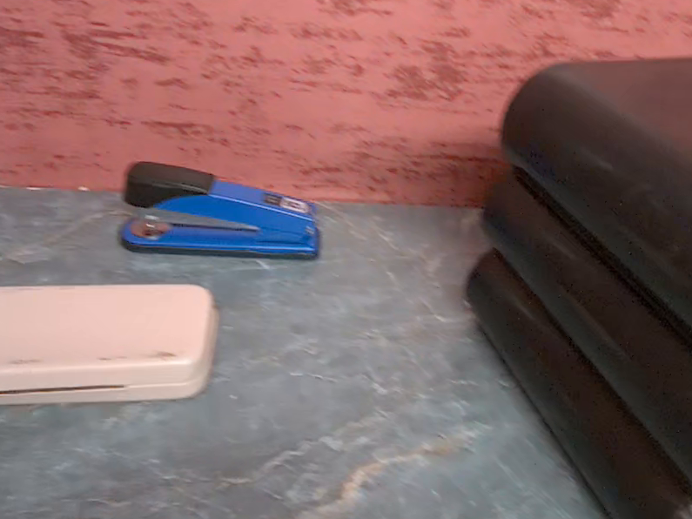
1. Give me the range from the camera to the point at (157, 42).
49.1 cm.
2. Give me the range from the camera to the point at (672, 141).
26.8 cm.
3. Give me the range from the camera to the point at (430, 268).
48.3 cm.
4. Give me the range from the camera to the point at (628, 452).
29.6 cm.
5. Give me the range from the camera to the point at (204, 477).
33.5 cm.
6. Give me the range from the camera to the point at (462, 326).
43.6 cm.
